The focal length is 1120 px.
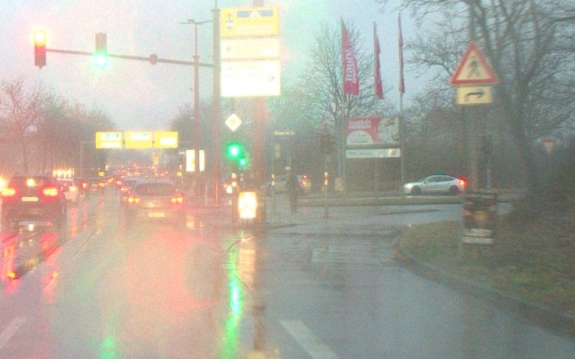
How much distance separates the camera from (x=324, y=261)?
125 ft

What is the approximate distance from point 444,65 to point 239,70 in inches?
729

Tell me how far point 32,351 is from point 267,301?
28.8m

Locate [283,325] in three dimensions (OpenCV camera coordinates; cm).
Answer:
(-16, 472, 3810)

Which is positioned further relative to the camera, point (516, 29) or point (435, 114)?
point (516, 29)

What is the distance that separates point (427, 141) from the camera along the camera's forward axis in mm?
20220

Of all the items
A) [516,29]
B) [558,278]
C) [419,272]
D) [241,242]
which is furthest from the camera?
[241,242]

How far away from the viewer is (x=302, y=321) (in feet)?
119

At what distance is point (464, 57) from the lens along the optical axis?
65.6ft

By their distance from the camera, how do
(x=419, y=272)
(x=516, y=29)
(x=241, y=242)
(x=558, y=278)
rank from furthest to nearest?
(x=241, y=242)
(x=516, y=29)
(x=419, y=272)
(x=558, y=278)

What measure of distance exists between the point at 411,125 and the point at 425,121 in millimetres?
240

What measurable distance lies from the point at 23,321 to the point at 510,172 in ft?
35.0

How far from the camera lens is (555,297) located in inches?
548

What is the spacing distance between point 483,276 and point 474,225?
3.14 metres

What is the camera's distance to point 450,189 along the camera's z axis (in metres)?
20.2

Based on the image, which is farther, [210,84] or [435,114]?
[210,84]

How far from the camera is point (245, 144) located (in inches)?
1504

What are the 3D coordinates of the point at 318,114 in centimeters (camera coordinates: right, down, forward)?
(102, -210, 3818)

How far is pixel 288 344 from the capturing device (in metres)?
38.0

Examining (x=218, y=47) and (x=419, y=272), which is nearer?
(x=419, y=272)

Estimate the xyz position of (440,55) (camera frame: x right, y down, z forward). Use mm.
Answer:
(2682, -2099, 20108)

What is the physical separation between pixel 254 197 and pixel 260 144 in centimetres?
254

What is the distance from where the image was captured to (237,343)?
38121 millimetres
